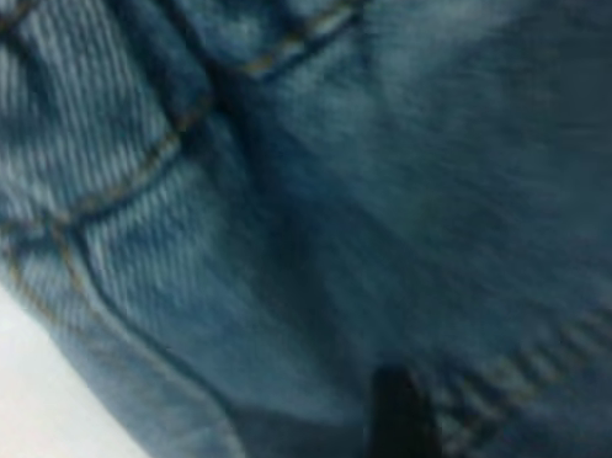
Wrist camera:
which farther the surface at (12, 324) vs the surface at (402, 387): The surface at (12, 324).
depth reading for the surface at (410, 447): 0.098m.
est. distance the surface at (416, 410) to the surface at (400, 415): 0.003m.
depth reading for the surface at (400, 415): 0.107m.
camera-to-surface at (64, 394) distance: 0.193m.
dist the surface at (12, 324) to the surface at (49, 397): 0.024m.
line length the surface at (64, 394) to the surface at (410, 447): 0.122m.
